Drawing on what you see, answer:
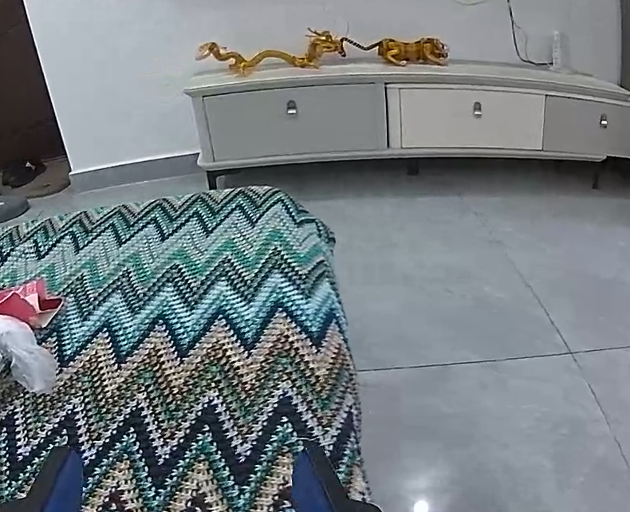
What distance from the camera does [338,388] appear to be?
27.3cm

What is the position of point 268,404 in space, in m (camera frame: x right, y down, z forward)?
(-0.024, 0.080, 0.256)

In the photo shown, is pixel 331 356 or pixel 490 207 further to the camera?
pixel 490 207

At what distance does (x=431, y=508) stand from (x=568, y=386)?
16.68 inches

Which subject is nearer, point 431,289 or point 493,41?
point 431,289

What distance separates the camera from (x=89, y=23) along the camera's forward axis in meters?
1.563

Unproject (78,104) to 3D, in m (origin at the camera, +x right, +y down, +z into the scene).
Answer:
(-0.889, -0.633, 1.723)

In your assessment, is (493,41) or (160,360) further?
(493,41)

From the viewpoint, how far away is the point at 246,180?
174.8 cm

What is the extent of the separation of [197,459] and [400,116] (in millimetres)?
1515

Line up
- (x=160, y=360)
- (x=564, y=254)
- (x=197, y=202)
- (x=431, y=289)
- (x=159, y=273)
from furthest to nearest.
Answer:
(x=564, y=254) > (x=431, y=289) > (x=197, y=202) > (x=159, y=273) > (x=160, y=360)

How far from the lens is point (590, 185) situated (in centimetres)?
176.5

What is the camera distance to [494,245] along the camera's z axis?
4.471 ft

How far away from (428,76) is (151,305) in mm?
1428

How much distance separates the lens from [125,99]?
5.695 feet

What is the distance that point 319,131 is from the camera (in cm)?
158.6

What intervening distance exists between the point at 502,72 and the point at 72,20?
1565mm

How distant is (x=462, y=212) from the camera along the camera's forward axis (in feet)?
5.025

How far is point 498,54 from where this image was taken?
1.758 meters

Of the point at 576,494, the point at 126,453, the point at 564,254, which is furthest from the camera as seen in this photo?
the point at 564,254

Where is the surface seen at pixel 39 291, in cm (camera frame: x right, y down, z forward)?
(-19.9, 2.2, 31.8)

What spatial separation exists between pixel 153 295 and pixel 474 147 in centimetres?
153.6

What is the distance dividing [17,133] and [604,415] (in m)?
2.813
